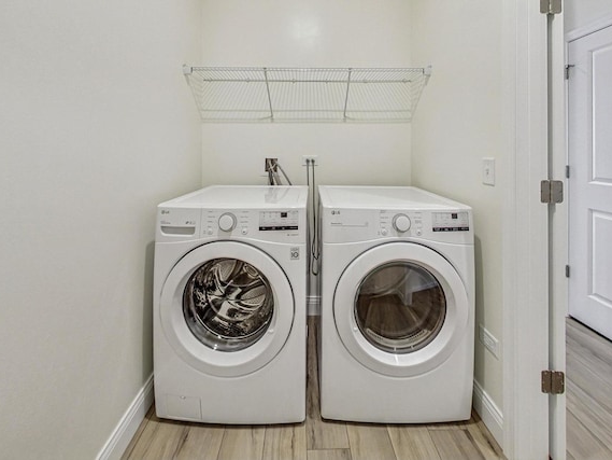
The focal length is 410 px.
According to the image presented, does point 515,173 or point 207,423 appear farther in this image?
point 207,423

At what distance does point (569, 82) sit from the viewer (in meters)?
2.53

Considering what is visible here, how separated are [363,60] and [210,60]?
1.01m

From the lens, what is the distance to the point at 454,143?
1983 millimetres

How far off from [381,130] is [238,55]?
42.2 inches

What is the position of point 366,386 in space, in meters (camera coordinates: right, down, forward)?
(0.25, 0.64, 1.66)

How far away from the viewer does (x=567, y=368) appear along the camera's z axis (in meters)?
2.09

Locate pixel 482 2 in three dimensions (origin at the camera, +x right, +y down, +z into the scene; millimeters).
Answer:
(721, -926, 1649)

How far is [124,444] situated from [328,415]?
0.79 m

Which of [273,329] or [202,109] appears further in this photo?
[202,109]

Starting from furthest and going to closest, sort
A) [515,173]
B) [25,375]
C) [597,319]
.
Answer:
[597,319]
[515,173]
[25,375]

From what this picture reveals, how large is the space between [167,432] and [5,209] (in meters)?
1.13

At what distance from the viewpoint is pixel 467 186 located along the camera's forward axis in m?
1.84

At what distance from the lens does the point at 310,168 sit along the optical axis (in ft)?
9.04

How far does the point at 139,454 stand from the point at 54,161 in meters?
1.10

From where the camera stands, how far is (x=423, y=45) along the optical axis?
2.44 metres

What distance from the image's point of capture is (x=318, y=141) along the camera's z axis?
108 inches

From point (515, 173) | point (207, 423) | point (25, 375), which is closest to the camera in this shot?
point (25, 375)

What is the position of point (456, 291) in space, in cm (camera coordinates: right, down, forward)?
(59, 24, 159)

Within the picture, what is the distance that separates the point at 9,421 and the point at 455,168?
190 cm

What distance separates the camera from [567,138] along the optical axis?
101 inches

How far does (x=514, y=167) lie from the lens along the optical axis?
1422 mm

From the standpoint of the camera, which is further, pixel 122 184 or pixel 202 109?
pixel 202 109
